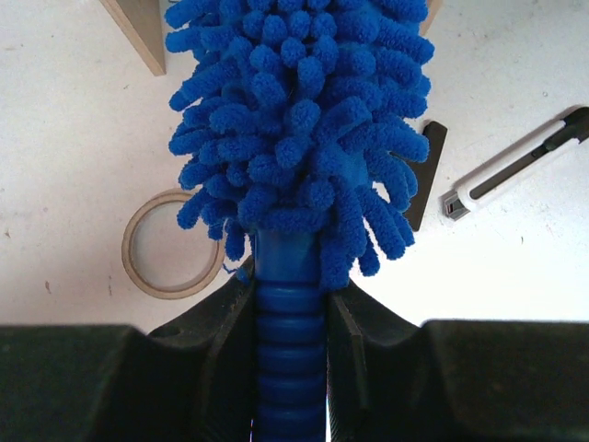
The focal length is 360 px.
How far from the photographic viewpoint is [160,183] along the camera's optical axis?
33.0cm

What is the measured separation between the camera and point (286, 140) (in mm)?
103

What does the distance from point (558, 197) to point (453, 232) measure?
0.334 feet

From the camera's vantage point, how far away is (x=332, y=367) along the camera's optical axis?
10.4 cm

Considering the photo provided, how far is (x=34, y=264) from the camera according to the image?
32.2cm

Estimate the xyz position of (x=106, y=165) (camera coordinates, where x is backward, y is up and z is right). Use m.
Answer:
(-0.333, 0.051, -0.175)

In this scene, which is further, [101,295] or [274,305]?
[101,295]

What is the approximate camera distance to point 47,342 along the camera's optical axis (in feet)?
0.11

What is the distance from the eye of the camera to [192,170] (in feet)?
0.38

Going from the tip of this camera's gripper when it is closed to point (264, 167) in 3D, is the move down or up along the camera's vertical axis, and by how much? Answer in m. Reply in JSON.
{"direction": "up", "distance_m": 0.033}

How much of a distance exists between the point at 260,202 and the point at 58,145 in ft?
1.05

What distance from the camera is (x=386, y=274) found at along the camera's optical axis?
31.6 cm

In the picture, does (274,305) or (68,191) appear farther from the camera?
(68,191)

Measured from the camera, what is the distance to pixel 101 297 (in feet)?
1.04

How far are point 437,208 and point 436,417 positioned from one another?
306 mm

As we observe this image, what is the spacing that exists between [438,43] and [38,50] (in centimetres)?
39.0

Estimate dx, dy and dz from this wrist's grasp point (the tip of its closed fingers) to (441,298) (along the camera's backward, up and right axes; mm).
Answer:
(-163, -50, 129)

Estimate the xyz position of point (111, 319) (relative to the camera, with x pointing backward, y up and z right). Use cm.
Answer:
(-31.4, -8.7, -16.0)

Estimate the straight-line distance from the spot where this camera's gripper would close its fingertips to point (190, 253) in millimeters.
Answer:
194

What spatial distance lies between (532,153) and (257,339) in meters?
0.32

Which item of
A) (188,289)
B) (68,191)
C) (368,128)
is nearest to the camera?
(368,128)

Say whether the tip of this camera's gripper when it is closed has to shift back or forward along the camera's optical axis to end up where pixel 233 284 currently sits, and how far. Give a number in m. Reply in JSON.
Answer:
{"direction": "back", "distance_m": 0.038}

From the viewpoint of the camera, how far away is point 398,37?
0.11 m

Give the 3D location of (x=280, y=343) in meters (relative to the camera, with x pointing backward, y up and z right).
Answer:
(-0.113, -0.038, -0.005)

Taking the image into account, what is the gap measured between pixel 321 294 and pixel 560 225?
306 mm

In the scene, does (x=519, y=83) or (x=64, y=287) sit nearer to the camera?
(x=64, y=287)

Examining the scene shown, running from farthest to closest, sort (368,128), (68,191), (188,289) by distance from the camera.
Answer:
1. (68,191)
2. (188,289)
3. (368,128)
